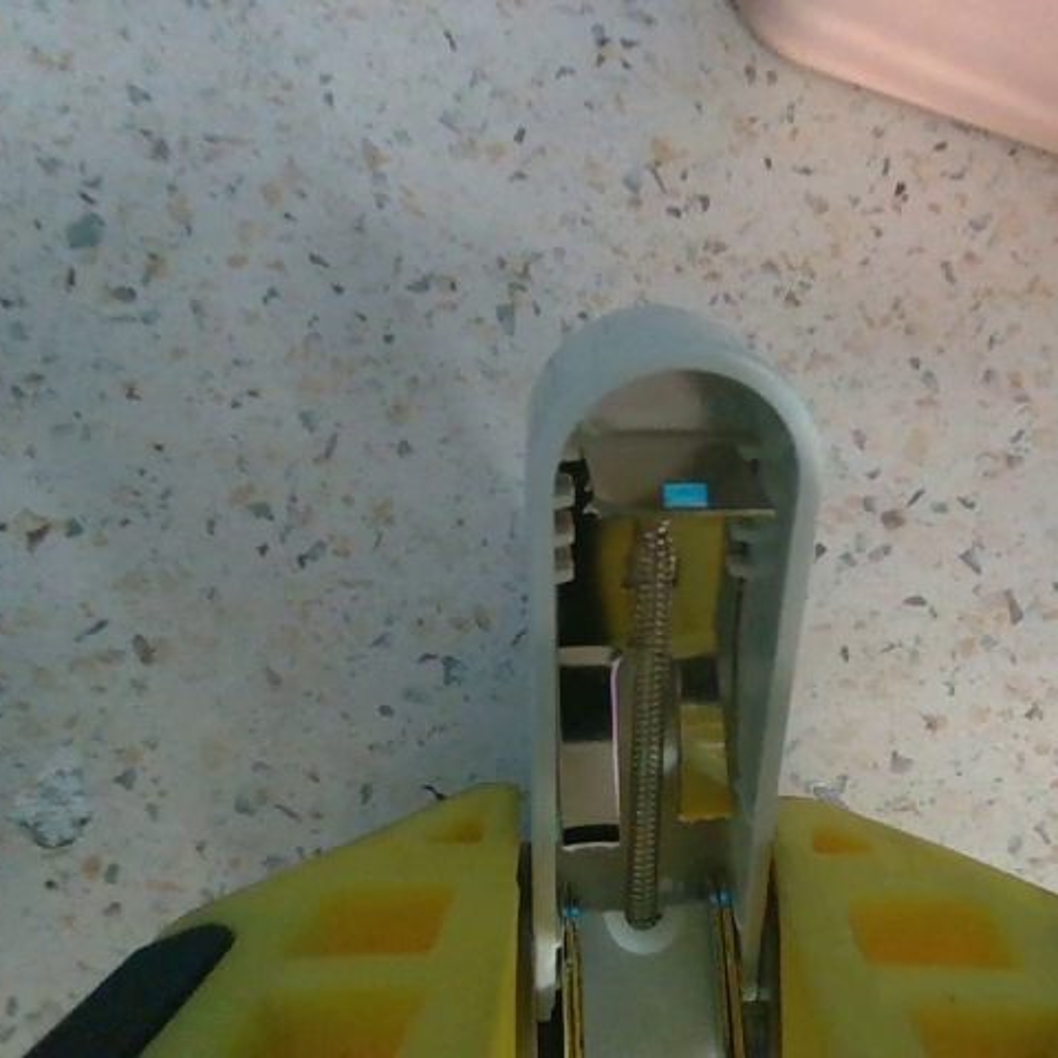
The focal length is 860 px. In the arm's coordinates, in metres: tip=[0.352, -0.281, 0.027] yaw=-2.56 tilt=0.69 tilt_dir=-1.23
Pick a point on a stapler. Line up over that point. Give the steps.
Stapler: at (671, 640)
Going straight down, the gripper lands at: (648, 843)
Gap right in the image ≈ -0.002 m
Gap up in the image ≈ 0.021 m
Image right, in the arm's axes = (cos(yaw), sin(yaw)) = (cos(-2.56), sin(-2.56)) = (-0.836, -0.549)
Image up, in the arm's axes = (-sin(yaw), cos(yaw)) = (0.549, -0.836)
Move = gap right · image right + gap up · image up = -0.002 · (-0.836, -0.549) + 0.021 · (0.549, -0.836) = (0.013, -0.016) m
New position = tip + move = (0.352, -0.281) + (0.013, -0.016) = (0.365, -0.297) m
Length of the move = √(0.013² + (-0.016)²) = 0.021 m
Already lined up (within 0.02 m)? 0.021 ≥ 0.02, so no
